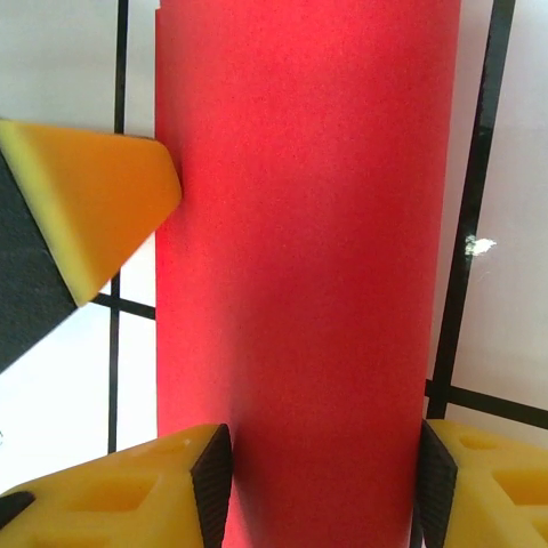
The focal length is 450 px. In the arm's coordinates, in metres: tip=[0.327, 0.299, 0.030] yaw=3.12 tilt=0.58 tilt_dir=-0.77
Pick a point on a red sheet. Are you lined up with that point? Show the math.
Red sheet: at (304, 111)
Where the gripper would land: (322, 445)
Gap right in the picture ≈ 0.003 m
Gap up in the picture ≈ 0.064 m
Picture right, in the arm's axes = (cos(yaw), sin(yaw)) = (cos(3.12), sin(3.12)) = (-1.000, 0.022)
Picture up, in the arm's axes = (-sin(yaw), cos(yaw)) = (-0.022, -1.000)
Move = gap right × picture right + gap up × picture up = 0.003 × (-1.000, 0.022) + 0.064 × (-0.022, -1.000) = (-0.004, -0.064) m
New position = tip + move = (0.327, 0.299) + (-0.004, -0.064) = (0.323, 0.235) m
Distance to move = √((-0.004)² + (-0.064)²) = 0.064 m
Lined up (within 0.02 m)? 0.064 ≥ 0.02, so no
